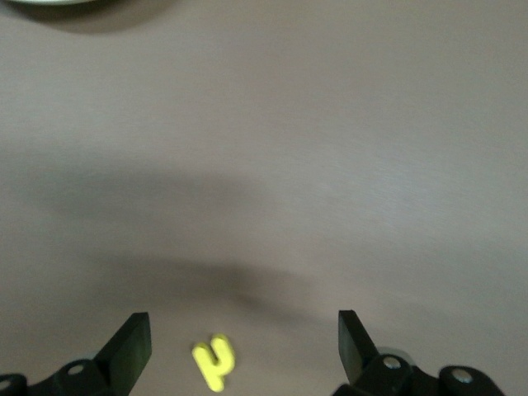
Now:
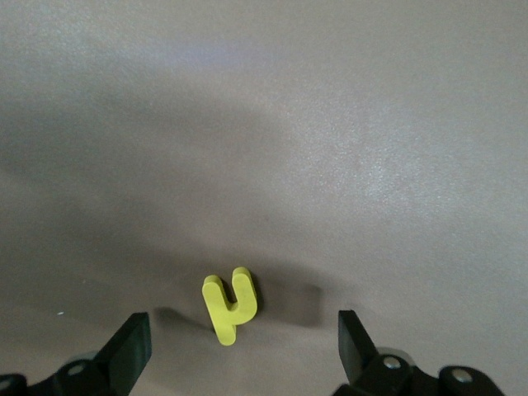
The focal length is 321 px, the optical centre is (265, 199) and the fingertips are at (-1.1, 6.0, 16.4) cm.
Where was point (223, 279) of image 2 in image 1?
[207, 343]
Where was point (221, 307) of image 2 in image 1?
[208, 363]
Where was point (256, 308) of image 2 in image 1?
[235, 361]
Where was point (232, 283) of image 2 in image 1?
[213, 345]
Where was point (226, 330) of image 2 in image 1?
[215, 380]
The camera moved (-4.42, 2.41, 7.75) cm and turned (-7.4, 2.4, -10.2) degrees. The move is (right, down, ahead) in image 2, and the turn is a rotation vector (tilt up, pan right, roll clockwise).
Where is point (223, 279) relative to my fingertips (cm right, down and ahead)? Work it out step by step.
Same point in image 1: (207, 343)
Lens distortion: small
Without the rotation = (207, 343) rotated by (7.4, -2.4, 10.2) degrees = (176, 284)
Parallax in x = 176 - 223 = -47 px
Pixels from centre = 176 - 265 = -89 px
Depth = (focal length * move right - pixels from centre * move ahead) / parallax = (321 * (-4.42) - (-89) * 7.75) / (-47) = (-1418.82 - (-689.75)) / (-47) = -729.07 / (-47) = 15.5 cm
Right of the camera = (x - centre x) * depth / focal length = (223 - 265) * 15.5 / 321 = -2.0 cm
Down from the camera = (y - centre y) * depth / focal length = (279 - 199) * 15.5 / 321 = 3.9 cm
From the fingertips = (right, down, depth) - fingertips = (-2.0, 3.9, 15.5) - (-1.1, 6.0, 16.4) = (-0.9, -2.1, -0.9) cm
Between the fingers? no
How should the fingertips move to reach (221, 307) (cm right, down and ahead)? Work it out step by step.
Same point in image 1: (208, 363)
Lens distortion: small
Without the rotation = (208, 363) rotated by (7.4, -2.4, 10.2) degrees = (174, 302)
Parallax in x = 174 - 221 = -47 px
Pixels from centre = 174 - 265 = -91 px
Depth = (focal length * move right - pixels from centre * move ahead) / parallax = (321 * (-4.42) - (-91) * 7.75) / (-47) = (-1418.82 - (-705.25)) / (-47) = -713.57 / (-47) = 15.2 cm
Right of the camera = (x - centre x) * depth / focal length = (221 - 265) * 15.2 / 321 = -2.1 cm
Down from the camera = (y - centre y) * depth / focal length = (307 - 199) * 15.2 / 321 = 5.1 cm
From the fingertips = (right, down, depth) - fingertips = (-2.1, 5.1, 15.2) - (-1.1, 6.0, 16.4) = (-1.0, -0.9, -1.2) cm
Between the fingers? yes
